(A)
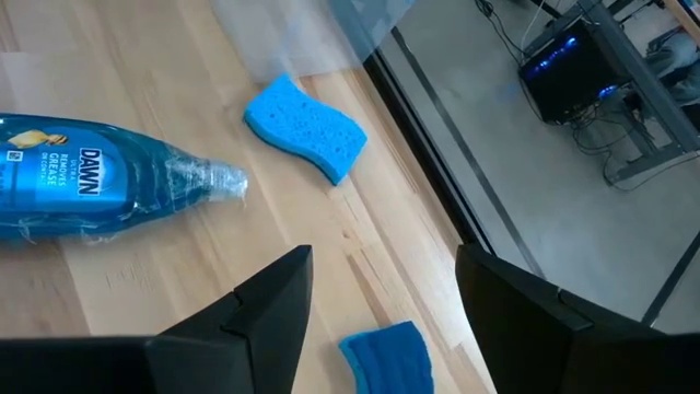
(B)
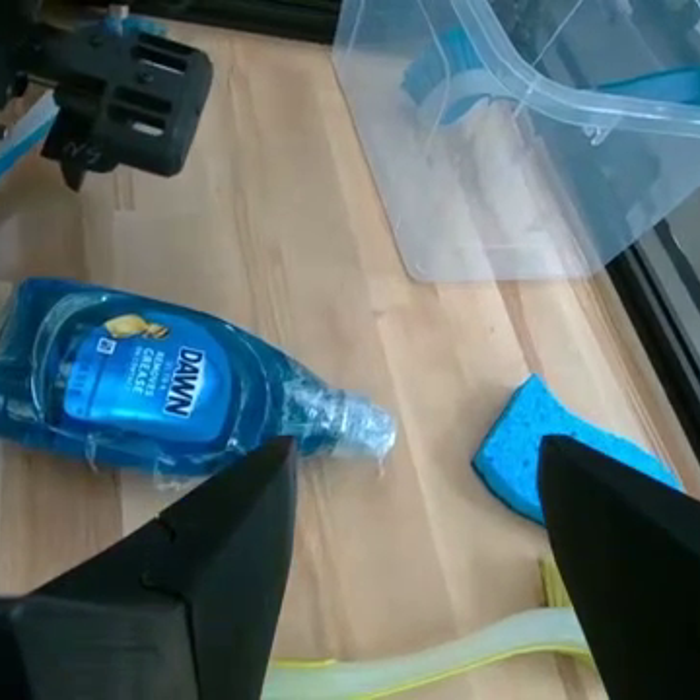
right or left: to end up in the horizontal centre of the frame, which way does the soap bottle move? right
